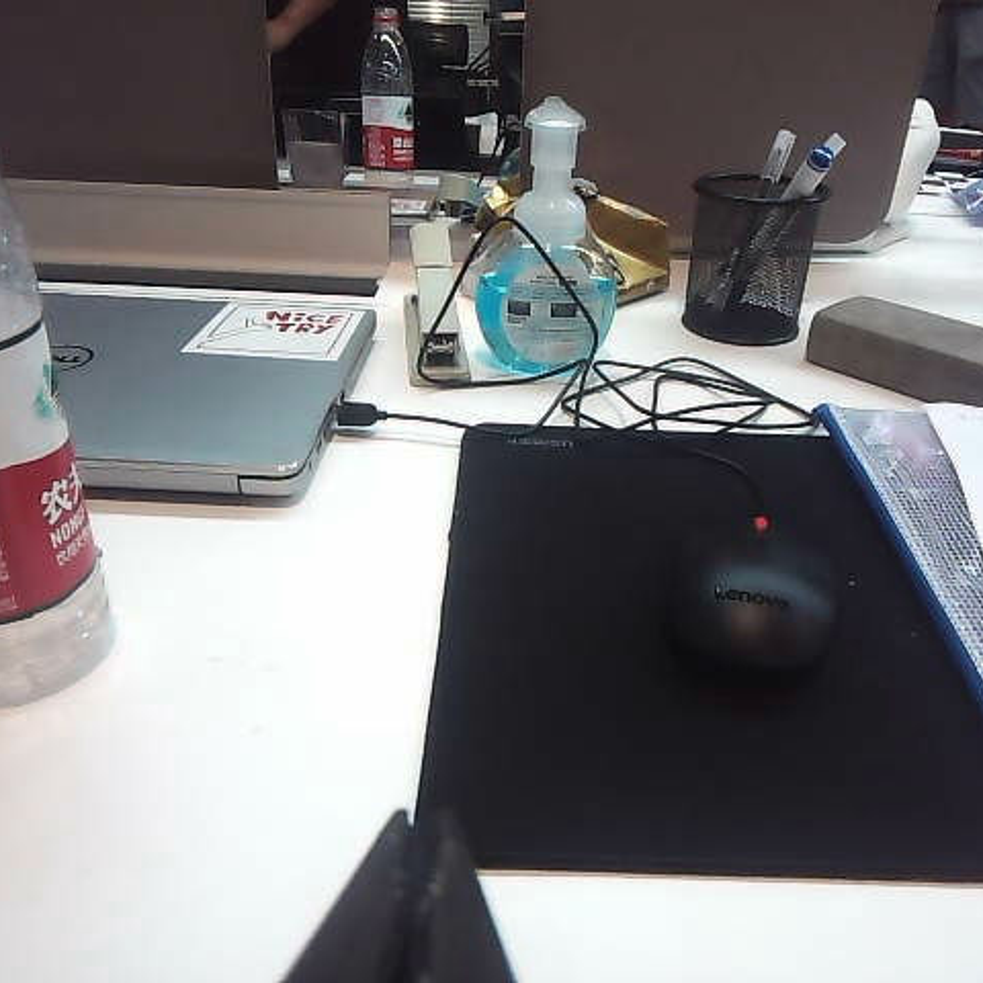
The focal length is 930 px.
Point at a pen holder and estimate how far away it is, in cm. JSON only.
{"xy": [752, 254], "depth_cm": 62.9}
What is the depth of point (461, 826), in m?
0.279
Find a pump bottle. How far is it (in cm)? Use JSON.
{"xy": [547, 287], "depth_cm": 55.5}
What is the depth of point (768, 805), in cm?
28.9
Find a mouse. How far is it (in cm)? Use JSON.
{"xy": [752, 594], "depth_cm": 33.4}
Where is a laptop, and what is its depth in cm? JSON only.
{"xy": [197, 377], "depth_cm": 51.0}
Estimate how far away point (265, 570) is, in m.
0.394
